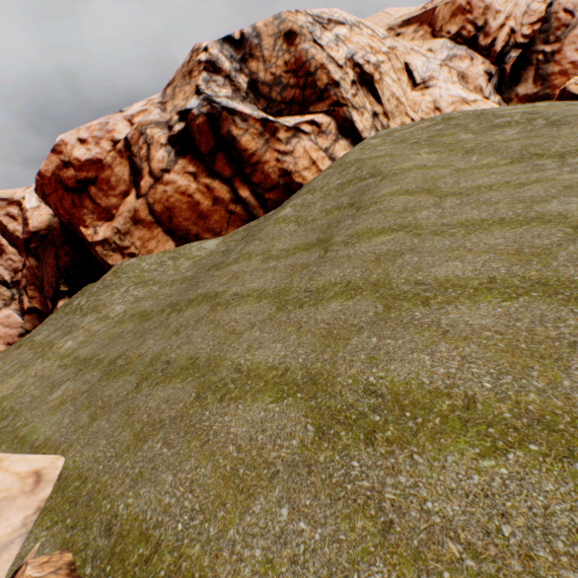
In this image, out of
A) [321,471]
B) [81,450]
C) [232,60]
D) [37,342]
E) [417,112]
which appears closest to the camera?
[321,471]

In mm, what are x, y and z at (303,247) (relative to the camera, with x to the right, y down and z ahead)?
(535, -1561, 11942)

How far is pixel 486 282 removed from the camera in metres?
5.96

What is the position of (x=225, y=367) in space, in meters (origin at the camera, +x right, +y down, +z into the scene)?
(-1.40, 1.73, 6.86)

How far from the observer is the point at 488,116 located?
1838 centimetres

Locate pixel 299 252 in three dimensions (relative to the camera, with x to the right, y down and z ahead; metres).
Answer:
(0.38, -1.30, 11.60)

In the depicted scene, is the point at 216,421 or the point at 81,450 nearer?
the point at 216,421

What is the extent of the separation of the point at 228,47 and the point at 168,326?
2335cm

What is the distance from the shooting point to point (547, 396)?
11.8 ft

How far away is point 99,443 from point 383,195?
1206cm

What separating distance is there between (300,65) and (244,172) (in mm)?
8939

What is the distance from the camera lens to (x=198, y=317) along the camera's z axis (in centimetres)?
1033

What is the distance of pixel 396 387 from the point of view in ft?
14.6

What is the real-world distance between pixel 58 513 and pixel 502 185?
45.1 ft

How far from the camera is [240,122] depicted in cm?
2188

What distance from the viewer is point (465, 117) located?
64.4 ft

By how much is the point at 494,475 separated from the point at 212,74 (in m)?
28.1

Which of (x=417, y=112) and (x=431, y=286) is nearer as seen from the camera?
(x=431, y=286)

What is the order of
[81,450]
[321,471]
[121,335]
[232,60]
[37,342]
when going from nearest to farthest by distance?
[321,471] → [81,450] → [121,335] → [37,342] → [232,60]

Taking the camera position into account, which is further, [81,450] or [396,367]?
[81,450]

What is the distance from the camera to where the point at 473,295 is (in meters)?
5.75

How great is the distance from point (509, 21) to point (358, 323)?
4412 centimetres

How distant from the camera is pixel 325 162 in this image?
2297cm
